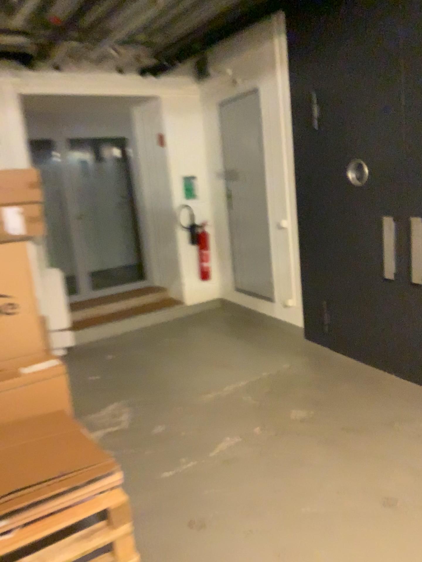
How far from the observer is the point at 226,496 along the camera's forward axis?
7.84 ft

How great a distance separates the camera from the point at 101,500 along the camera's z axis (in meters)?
1.64

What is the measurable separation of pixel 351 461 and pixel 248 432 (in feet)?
2.19

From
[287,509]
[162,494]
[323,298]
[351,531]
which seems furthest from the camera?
[323,298]

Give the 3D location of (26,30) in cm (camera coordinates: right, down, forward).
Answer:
(-157, -209, 402)

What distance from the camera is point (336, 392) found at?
11.2 ft

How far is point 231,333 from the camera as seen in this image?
4938mm

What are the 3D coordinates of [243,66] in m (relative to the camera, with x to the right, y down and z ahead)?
(0.34, -2.10, 4.72)

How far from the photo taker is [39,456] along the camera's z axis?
165 centimetres

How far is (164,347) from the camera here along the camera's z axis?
4.73 m

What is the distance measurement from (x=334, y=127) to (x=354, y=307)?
1.48 m

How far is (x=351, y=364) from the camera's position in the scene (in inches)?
155

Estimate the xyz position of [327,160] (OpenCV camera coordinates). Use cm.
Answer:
(98, -96, 394)

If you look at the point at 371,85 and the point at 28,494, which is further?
the point at 371,85

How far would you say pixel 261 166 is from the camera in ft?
15.9

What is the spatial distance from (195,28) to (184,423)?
10.6ft

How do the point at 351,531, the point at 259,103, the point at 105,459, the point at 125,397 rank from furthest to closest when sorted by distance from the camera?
the point at 259,103, the point at 125,397, the point at 351,531, the point at 105,459

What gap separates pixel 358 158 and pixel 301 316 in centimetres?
170

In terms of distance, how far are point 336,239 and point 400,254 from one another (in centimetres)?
72

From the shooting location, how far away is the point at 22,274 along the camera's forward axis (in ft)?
8.29

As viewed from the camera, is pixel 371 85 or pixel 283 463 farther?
pixel 371 85

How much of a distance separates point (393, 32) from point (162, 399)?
120 inches

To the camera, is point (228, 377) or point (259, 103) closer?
point (228, 377)
